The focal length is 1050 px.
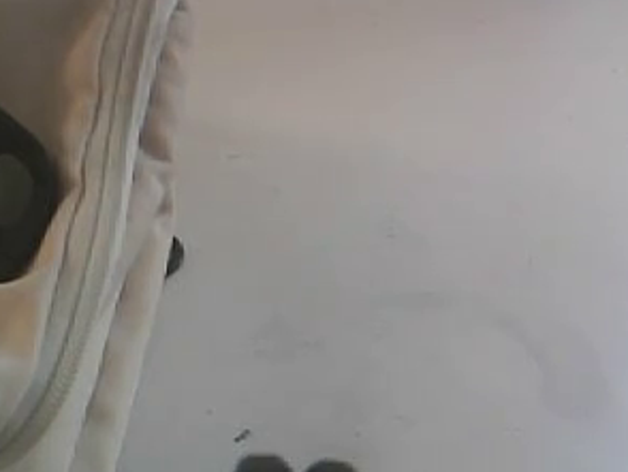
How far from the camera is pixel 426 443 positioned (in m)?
0.340

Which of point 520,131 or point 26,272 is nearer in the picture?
point 26,272

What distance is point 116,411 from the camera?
33.2cm

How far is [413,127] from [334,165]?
0.187 feet

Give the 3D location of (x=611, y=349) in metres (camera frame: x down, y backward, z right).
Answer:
(0.041, -0.385, 0.108)

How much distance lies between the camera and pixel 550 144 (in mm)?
514

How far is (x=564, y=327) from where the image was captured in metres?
0.394

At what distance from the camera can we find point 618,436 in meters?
0.347

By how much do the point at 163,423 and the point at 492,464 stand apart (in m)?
0.107

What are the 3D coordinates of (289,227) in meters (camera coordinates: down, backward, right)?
(-0.004, -0.442, -0.010)

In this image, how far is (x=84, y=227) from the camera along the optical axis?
24.9cm

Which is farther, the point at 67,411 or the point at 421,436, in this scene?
the point at 421,436

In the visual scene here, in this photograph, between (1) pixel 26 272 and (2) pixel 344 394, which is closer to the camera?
(1) pixel 26 272

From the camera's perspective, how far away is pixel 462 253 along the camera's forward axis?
432mm

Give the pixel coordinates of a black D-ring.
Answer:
(3, 184)

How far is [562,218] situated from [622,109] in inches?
4.67

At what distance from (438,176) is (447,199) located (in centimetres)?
2.1

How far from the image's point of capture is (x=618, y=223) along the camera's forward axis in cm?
45.6
